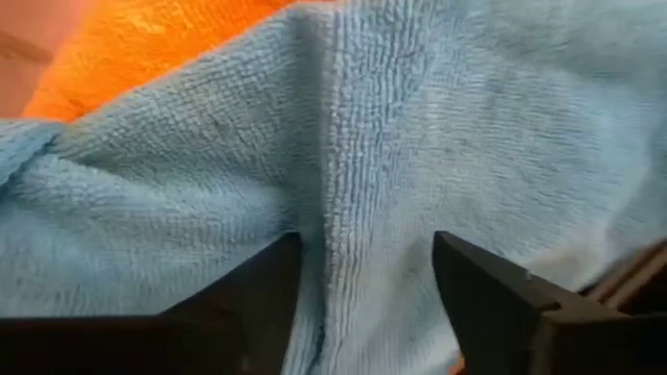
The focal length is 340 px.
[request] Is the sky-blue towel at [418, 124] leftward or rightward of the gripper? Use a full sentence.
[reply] The lateral correction needed for the sky-blue towel at [418, 124] is to the right.
